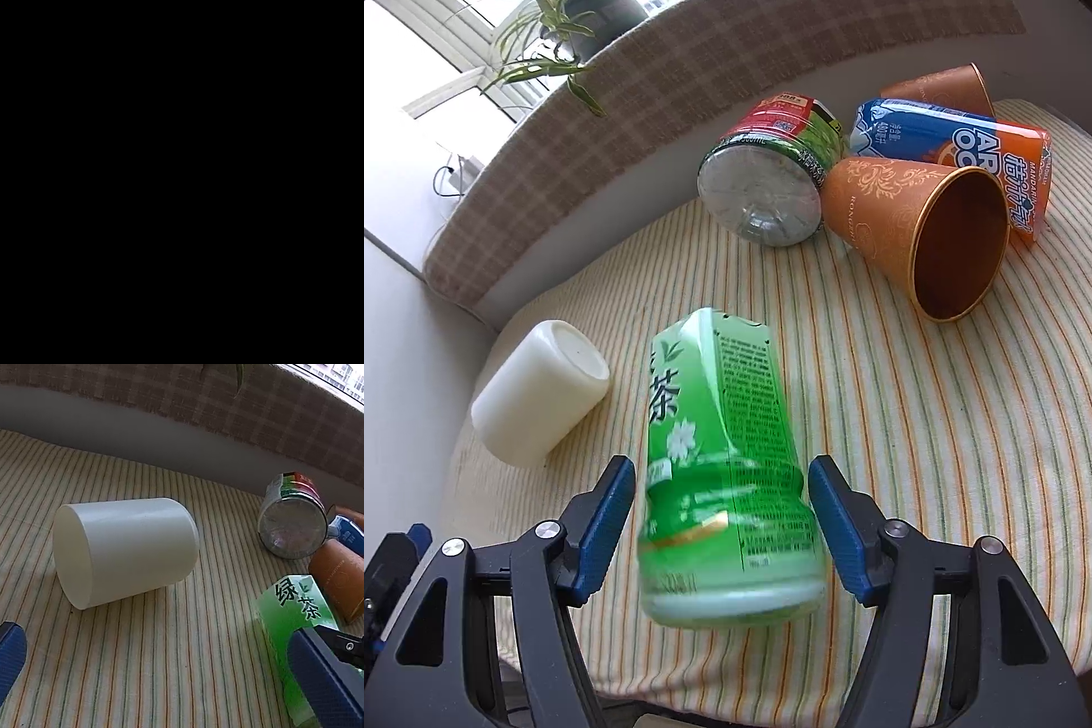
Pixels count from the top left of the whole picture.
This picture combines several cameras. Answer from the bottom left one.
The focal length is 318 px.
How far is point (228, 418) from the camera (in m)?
0.428
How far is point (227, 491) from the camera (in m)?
0.443
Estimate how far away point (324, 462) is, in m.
0.476
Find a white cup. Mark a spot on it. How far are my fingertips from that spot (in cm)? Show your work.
Where the fingertips would meet: pixel (153, 621), depth ≈ 13.1 cm
White cup: pixel (125, 552), depth ≈ 19.8 cm
Forward = object depth - fingertip depth = 19.8 - 13.1 = 6.7 cm
Right of the fingertips ≈ -1.8 cm
Down from the fingertips ≈ -2.6 cm
Total distance = √(forward² + right² + down²) = √(6.7² + (-1.8)² + (-2.6)²) = 7.4 cm
